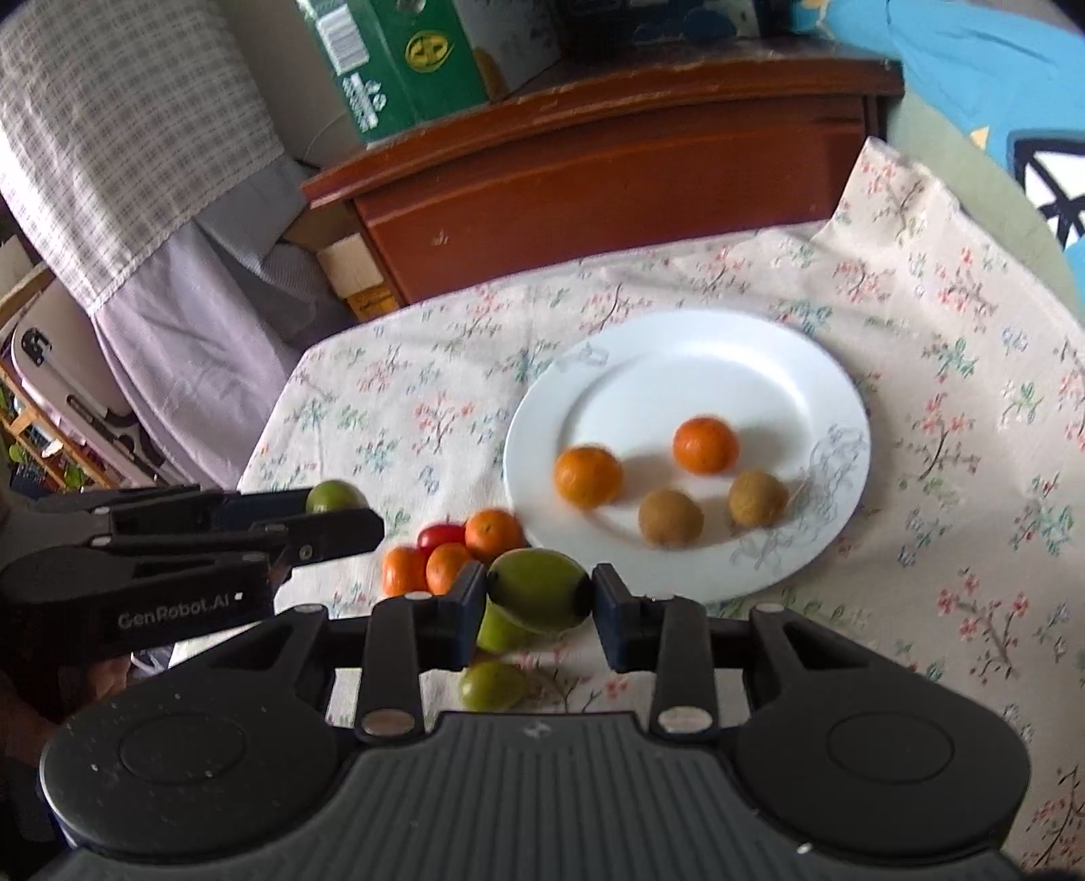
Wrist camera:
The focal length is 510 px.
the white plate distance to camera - 0.313 m
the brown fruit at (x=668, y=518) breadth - 0.031 m
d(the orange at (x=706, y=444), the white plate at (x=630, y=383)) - 0.089 m
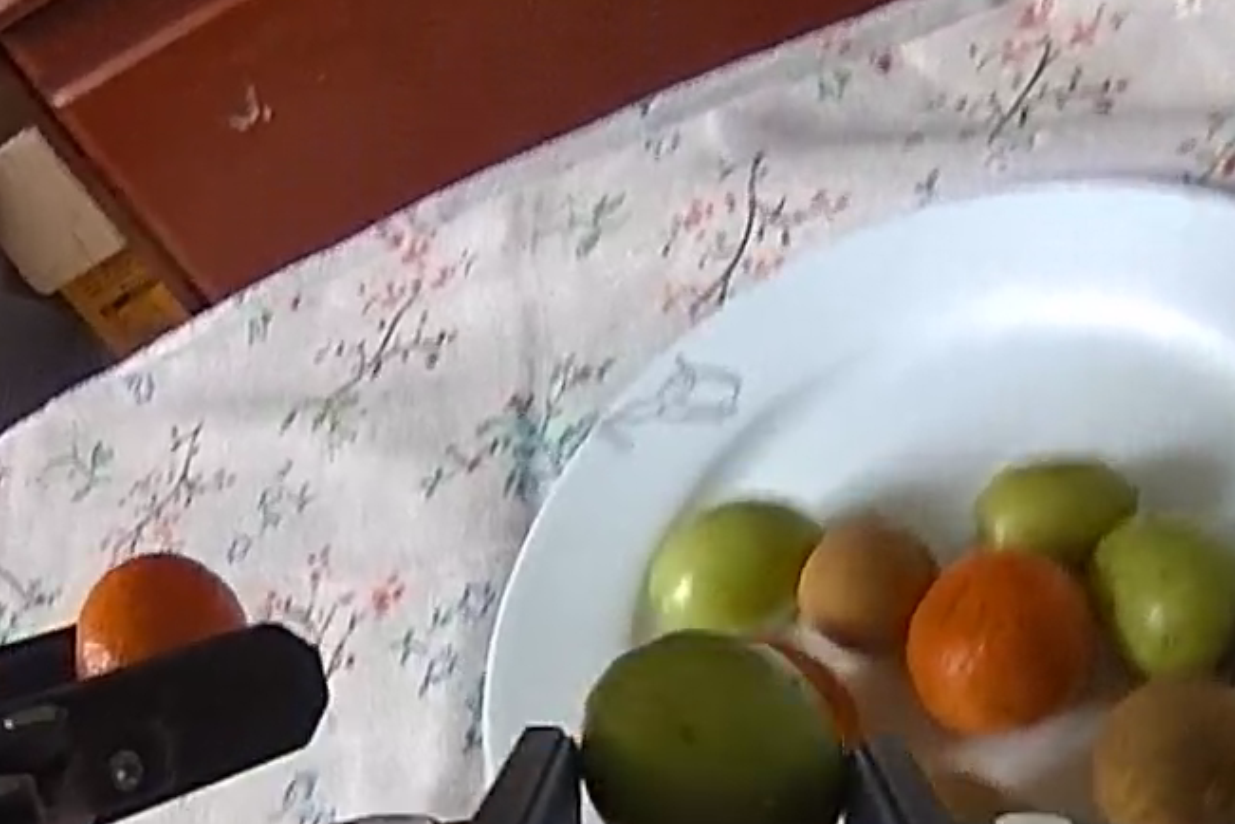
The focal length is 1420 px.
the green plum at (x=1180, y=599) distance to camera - 0.222 m
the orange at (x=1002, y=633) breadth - 0.032 m
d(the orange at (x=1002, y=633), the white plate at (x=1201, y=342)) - 0.091 m
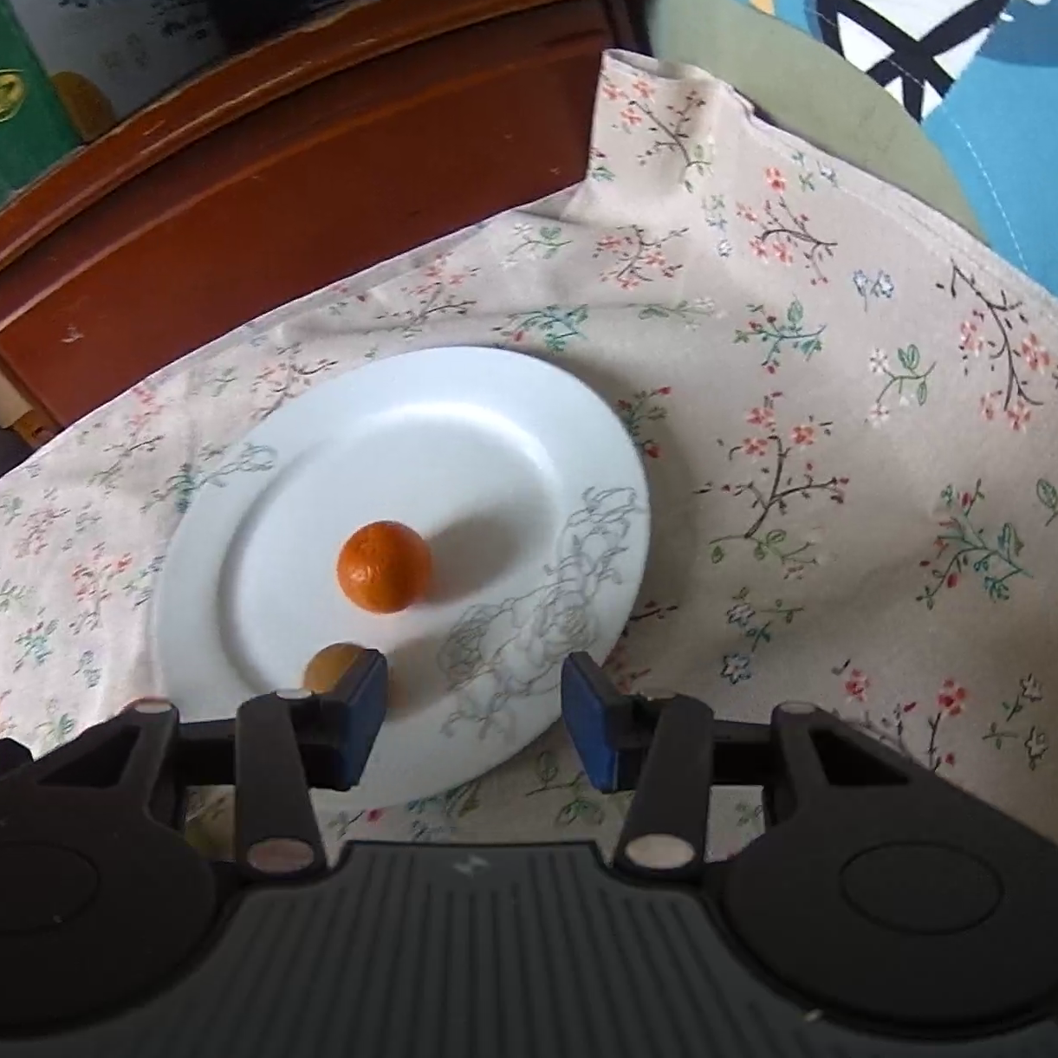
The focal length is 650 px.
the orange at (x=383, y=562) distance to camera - 0.212 m
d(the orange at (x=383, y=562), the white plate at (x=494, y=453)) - 0.074 m
